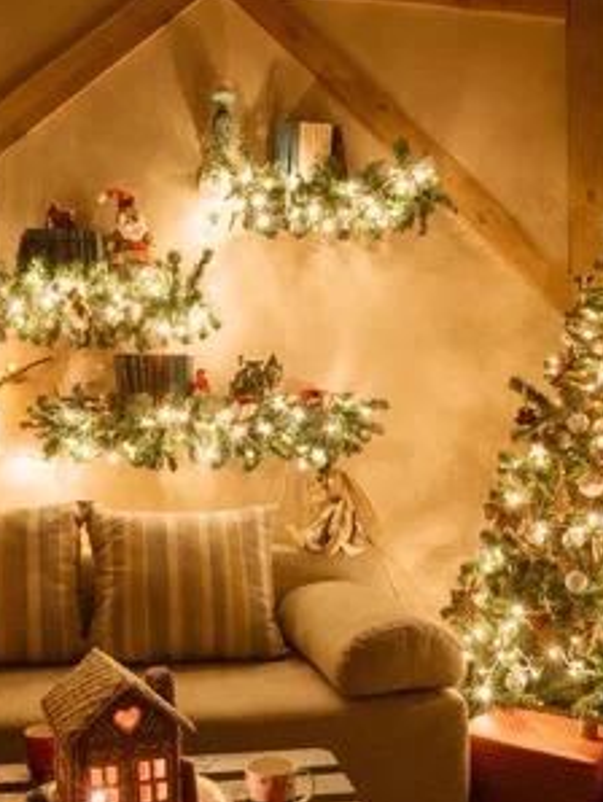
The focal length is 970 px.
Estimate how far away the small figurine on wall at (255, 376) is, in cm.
327.7
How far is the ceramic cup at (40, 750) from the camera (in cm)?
177.5
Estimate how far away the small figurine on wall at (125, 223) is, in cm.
323.8
